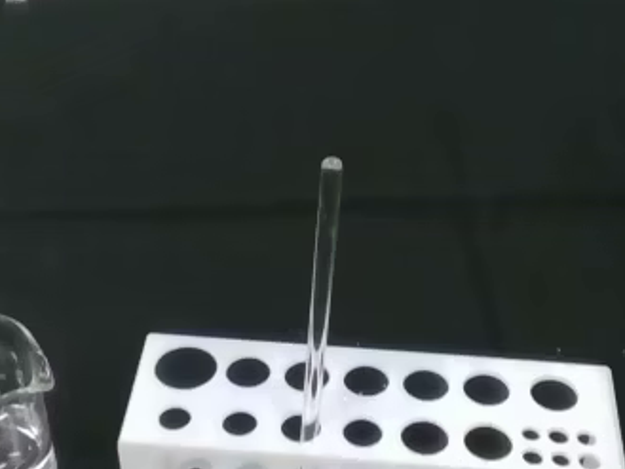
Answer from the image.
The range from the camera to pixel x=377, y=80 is 91 centimeters.
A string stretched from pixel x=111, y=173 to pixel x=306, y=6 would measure 28 centimeters.
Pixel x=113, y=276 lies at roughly 74 centimeters from the camera.
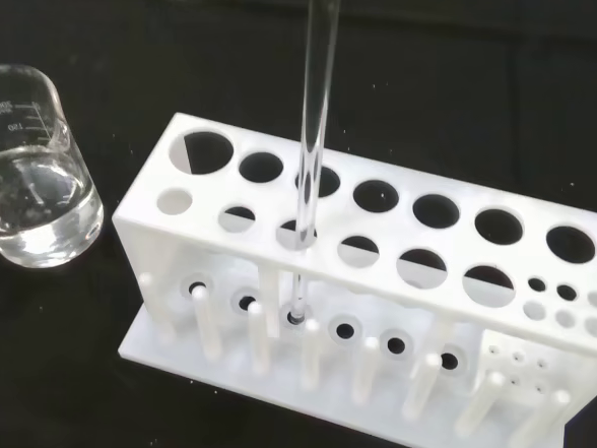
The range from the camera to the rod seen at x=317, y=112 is 20 centimeters.
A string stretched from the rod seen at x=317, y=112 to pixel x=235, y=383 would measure 18 centimeters.
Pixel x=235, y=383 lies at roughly 32 centimeters from the camera.
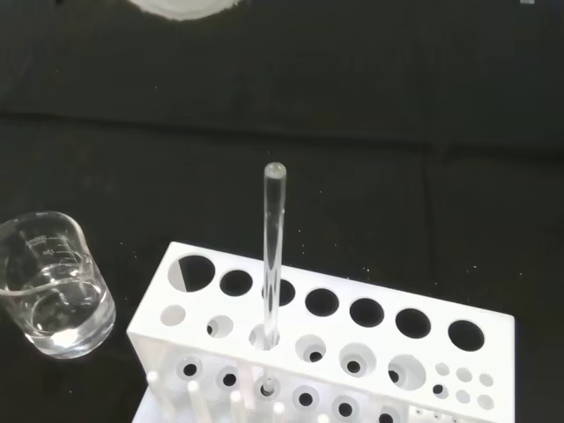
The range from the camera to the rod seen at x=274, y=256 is 23 centimeters.
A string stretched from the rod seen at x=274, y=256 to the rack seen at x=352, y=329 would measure 12 centimeters.
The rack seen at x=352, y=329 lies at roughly 33 centimeters from the camera.
